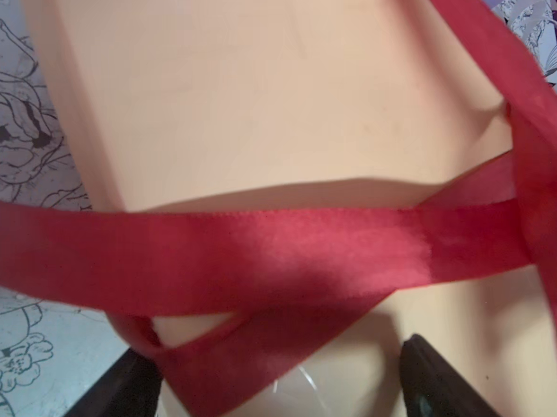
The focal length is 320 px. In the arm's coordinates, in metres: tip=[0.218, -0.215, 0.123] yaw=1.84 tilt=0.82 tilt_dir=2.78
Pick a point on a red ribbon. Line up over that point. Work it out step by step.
Red ribbon: pixel (237, 247)
Where the gripper would land: (283, 351)
Gap right in the image ≈ -0.025 m
Gap up in the image ≈ 0.031 m
Image right, in the arm's axes = (cos(yaw), sin(yaw)) = (cos(1.84), sin(1.84)) = (-0.266, 0.964)
Image up, in the arm's axes = (-sin(yaw), cos(yaw)) = (-0.964, -0.266)
Move = gap right × image right + gap up × image up = -0.025 × (-0.266, 0.964) + 0.031 × (-0.964, -0.266) = (-0.023, -0.032) m
Target = tip + move = (0.218, -0.215) + (-0.023, -0.032) = (0.195, -0.247) m
Length of the move = √((-0.023)² + (-0.032)²) = 0.039 m
Lined up before the move (within 0.02 m)? 0.039 ≥ 0.02, so no
